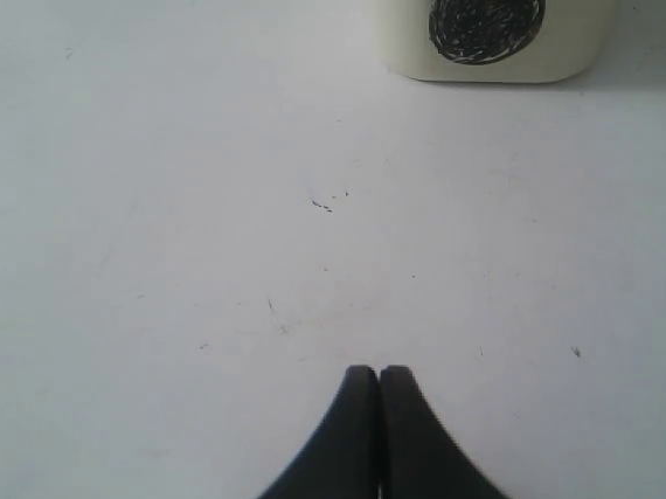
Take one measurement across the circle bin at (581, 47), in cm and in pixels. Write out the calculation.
True span ~ 13.2 cm
Opposite edges: (379, 42), (603, 42)
Apparent span = 603 - 379 = 224 px
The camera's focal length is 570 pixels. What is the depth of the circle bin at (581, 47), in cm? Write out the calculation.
Distance from the camera = focal length * true span / apparent span = 570 * 13.2 / 224 = 33.6 cm
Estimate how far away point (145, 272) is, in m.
0.26
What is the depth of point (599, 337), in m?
0.24
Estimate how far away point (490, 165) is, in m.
0.31
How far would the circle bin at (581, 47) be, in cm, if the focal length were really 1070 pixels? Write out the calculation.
Distance from the camera = focal length * true span / apparent span = 1070 * 13.2 / 224 = 63.1 cm
